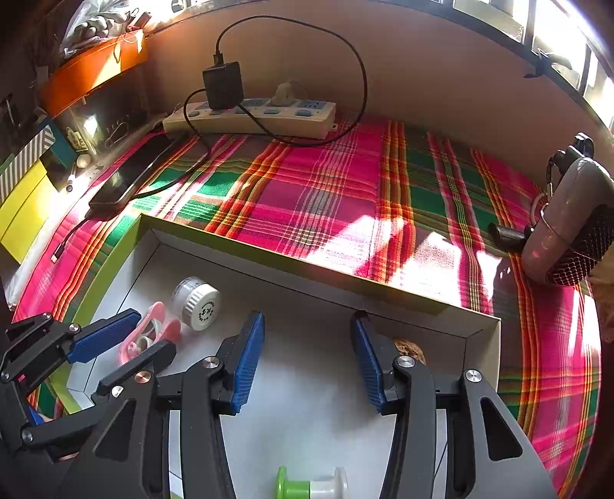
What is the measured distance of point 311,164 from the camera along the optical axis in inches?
8.64

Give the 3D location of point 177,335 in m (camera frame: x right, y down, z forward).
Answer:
(-0.078, 0.047, 0.123)

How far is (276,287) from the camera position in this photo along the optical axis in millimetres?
143

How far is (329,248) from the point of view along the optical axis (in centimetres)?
16.4

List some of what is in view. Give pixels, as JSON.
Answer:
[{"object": "green-and-white spool", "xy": [313, 488]}]

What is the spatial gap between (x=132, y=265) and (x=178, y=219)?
5.8 cm

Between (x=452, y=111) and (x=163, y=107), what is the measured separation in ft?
1.797

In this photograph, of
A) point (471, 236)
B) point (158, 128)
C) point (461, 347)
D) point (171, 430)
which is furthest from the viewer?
point (158, 128)

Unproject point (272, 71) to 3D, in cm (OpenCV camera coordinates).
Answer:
(-5.2, -29.5, 28.7)

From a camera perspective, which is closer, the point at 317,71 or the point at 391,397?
the point at 391,397

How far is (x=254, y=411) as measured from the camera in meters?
0.104

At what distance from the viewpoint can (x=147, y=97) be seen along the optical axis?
0.317m

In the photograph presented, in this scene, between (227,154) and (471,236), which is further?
(227,154)

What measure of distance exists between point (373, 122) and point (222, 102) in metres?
0.213

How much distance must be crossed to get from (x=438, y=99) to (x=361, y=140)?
156mm

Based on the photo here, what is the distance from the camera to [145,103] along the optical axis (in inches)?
12.62

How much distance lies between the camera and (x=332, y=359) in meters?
0.121

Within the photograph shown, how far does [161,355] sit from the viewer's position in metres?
0.102
